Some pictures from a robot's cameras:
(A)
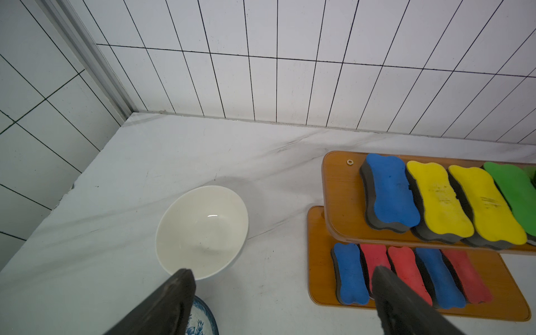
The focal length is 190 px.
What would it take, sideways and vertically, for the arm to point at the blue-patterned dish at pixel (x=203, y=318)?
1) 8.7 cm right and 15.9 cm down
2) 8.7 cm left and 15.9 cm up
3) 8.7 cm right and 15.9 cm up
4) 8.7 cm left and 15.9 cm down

4)

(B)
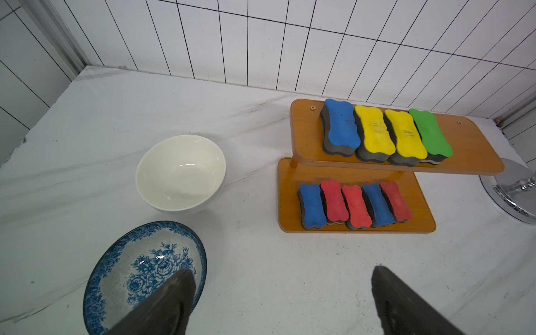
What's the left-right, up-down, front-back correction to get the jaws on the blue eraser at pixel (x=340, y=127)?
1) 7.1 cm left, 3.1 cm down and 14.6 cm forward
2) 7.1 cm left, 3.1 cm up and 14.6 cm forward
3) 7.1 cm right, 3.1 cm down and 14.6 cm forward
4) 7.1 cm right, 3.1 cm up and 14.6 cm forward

4)

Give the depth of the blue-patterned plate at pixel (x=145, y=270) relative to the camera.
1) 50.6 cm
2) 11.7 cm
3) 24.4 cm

3)

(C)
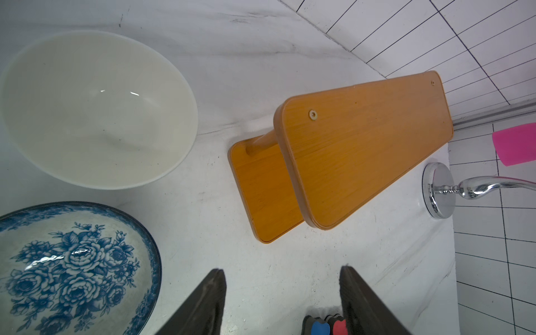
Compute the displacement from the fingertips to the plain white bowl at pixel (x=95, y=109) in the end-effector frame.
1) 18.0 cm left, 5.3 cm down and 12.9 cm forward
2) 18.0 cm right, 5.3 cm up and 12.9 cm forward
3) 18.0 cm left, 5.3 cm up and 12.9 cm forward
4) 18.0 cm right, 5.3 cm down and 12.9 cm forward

3)

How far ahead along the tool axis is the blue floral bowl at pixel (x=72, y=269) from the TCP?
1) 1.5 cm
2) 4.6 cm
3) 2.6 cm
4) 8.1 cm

2)

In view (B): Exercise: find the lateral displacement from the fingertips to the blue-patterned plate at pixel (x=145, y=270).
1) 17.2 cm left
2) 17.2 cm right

1)

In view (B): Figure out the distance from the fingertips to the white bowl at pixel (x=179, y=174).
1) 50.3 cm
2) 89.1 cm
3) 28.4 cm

3)

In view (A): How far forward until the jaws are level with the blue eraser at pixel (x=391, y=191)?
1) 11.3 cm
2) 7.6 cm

2)

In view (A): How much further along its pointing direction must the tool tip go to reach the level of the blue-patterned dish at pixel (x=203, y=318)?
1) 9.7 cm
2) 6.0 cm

2)

